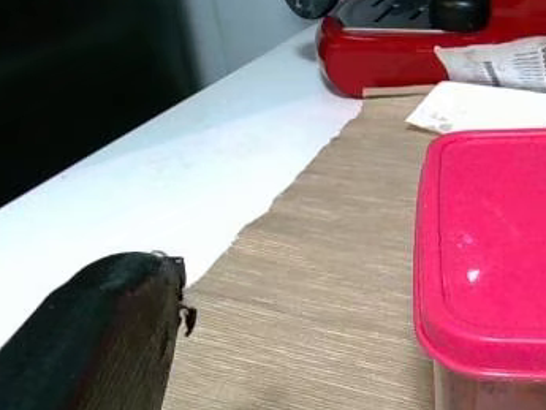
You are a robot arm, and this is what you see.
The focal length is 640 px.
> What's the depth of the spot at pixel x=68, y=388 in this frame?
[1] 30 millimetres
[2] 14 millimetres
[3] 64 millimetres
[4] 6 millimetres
3
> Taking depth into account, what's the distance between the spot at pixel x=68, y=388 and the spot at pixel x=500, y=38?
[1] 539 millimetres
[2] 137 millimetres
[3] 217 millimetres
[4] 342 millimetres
4
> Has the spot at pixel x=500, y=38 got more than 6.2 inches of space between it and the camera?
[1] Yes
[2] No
1
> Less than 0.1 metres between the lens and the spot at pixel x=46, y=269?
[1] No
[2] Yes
1
